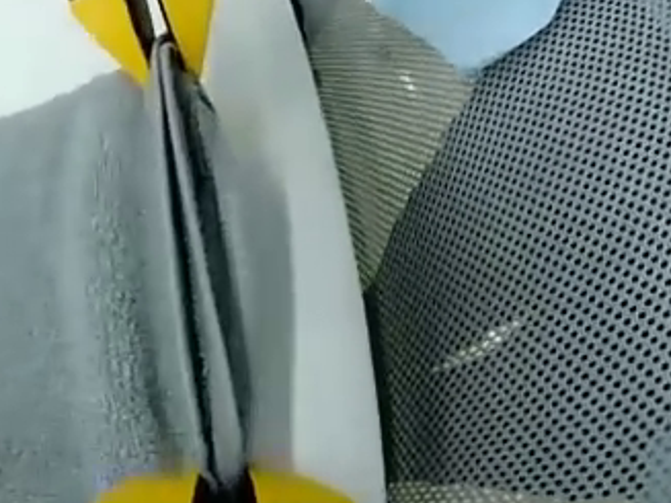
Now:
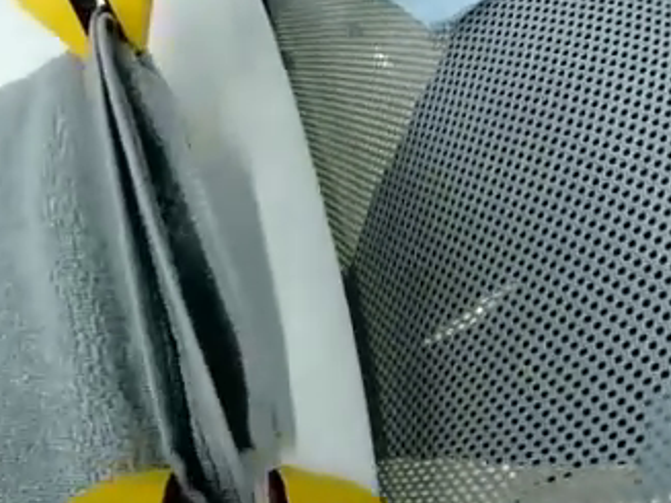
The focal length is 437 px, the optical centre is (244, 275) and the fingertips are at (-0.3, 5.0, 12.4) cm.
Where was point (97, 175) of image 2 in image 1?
[144, 198]
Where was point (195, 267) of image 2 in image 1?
[232, 293]
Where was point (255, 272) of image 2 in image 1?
[281, 290]
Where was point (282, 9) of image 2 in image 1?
[316, 32]
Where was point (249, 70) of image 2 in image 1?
[283, 92]
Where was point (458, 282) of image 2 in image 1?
[475, 310]
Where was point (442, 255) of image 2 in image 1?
[463, 284]
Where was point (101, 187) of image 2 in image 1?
[148, 210]
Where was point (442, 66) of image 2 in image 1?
[469, 104]
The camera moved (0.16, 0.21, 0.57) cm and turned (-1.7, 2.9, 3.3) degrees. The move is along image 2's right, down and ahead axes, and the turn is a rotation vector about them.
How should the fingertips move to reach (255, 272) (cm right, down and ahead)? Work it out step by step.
Same point in image 1: (281, 290)
Lens distortion: small
With the camera's turn undone = (281, 290) rotated by (1.7, -2.9, -3.3) degrees = (259, 275)
Parallax in x = 259 - 255 = 4 px, too small to triangulate
Depth by eye ≈ 15.3 cm
Right of the camera = (x - centre x) * depth / focal length = (255 - 244) * 15.3 / 437 = 0.4 cm
Down from the camera = (y - centre y) * depth / focal length = (272 - 275) * 15.3 / 437 = -0.1 cm
Offset = (right, down, depth) - fingertips = (0.4, -0.1, 15.3) - (-0.3, 5.0, 12.4) = (0.7, -5.1, 2.9) cm
Between the fingers? no
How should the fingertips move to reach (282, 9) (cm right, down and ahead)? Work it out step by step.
Same point in image 1: (316, 32)
Lens distortion: too large to triangulate
Depth by eye ≈ 22.3 cm
Right of the camera ≈ 2.2 cm
Down from the camera ≈ -15.7 cm
Offset = (right, down, depth) - fingertips = (2.2, -15.7, 22.3) - (-0.3, 5.0, 12.4) = (2.5, -20.7, 9.9) cm
Between the fingers? no
